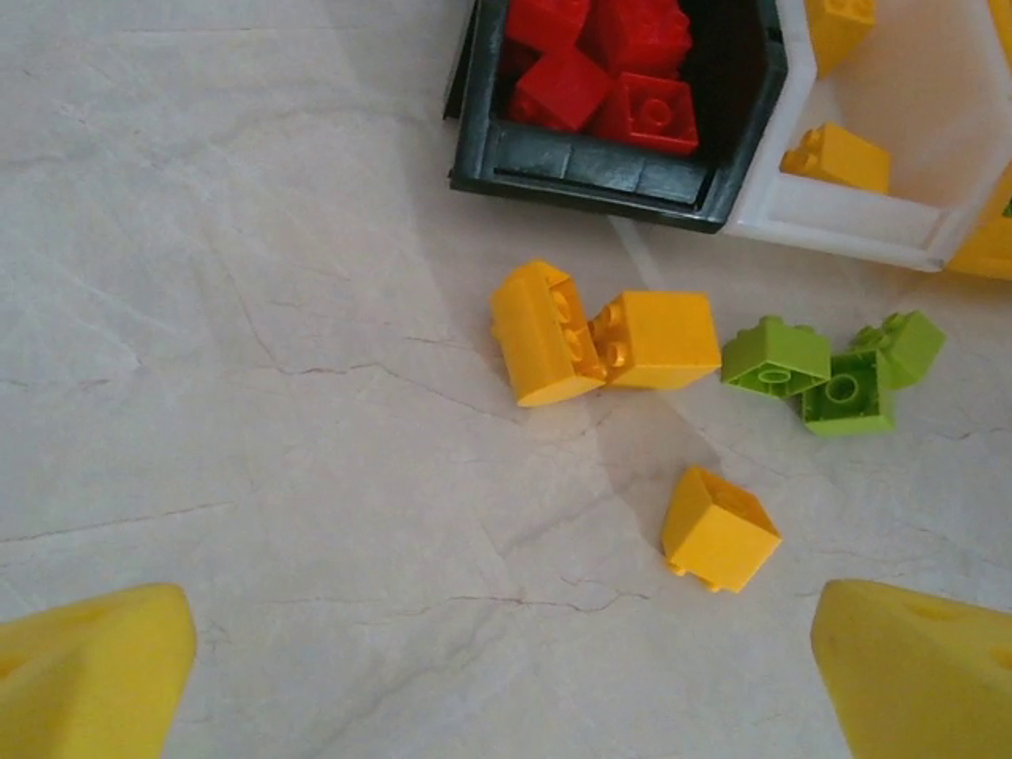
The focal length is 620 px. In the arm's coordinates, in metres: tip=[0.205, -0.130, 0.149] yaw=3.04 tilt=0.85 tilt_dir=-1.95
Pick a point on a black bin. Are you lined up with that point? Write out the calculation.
Black bin: pixel (736, 64)
Going straight down, the gripper lands at: (384, 614)
Offset right in the image: about 0.120 m
Offset up in the image: about 0.209 m
Image right, in the arm's axes = (cos(yaw), sin(yaw)) = (cos(3.04), sin(3.04)) = (-0.995, 0.101)
Image up, in the arm's axes = (-sin(yaw), cos(yaw)) = (-0.101, -0.995)
Move = offset right * image right + offset up * image up = 0.120 * (-0.995, 0.101) + 0.209 * (-0.101, -0.995) = (-0.141, -0.196) m
New position = tip + move = (0.205, -0.130) + (-0.141, -0.196) = (0.064, -0.326) m
Length of the move = sqrt((-0.141)^2 + (-0.196)^2) = 0.241 m
Lined up (within 0.02 m)? 0.241 >= 0.02, so no
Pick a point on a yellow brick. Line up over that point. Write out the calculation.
Yellow brick: pixel (655, 339)
Going straight down, the gripper lands at: (384, 614)
Offset right in the image: about 0.093 m
Offset up in the image: about 0.098 m
Image right, in the arm's axes = (cos(yaw), sin(yaw)) = (cos(3.04), sin(3.04)) = (-0.995, 0.101)
Image up, in the arm's axes = (-sin(yaw), cos(yaw)) = (-0.101, -0.995)
Move = offset right * image right + offset up * image up = 0.093 * (-0.995, 0.101) + 0.098 * (-0.101, -0.995) = (-0.102, -0.088) m
New position = tip + move = (0.205, -0.130) + (-0.102, -0.088) = (0.103, -0.218) m
Length of the move = sqrt((-0.102)^2 + (-0.088)^2) = 0.135 m
Lined up before moving (within 0.02 m)? 0.135 >= 0.02, so no
